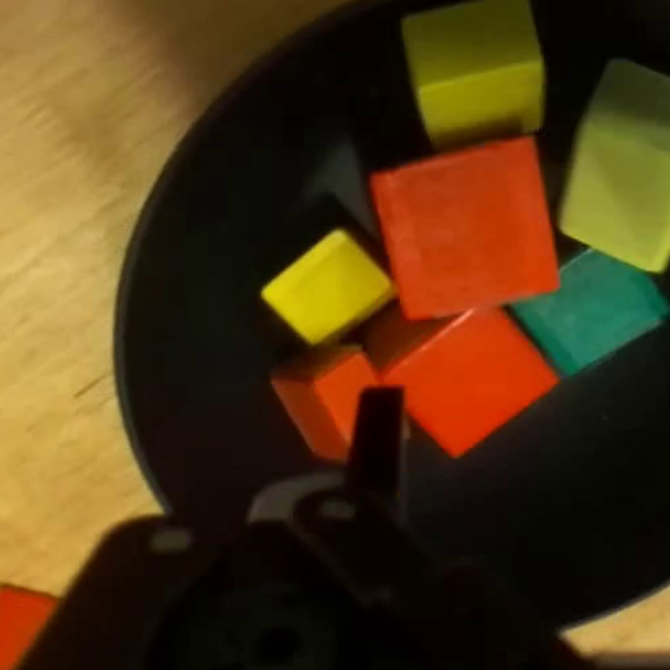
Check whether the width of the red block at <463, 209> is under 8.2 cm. Yes.
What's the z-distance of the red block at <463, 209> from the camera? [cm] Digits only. 22.8
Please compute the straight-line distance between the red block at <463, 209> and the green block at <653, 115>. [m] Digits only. 0.047
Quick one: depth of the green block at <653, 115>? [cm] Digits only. 22.0
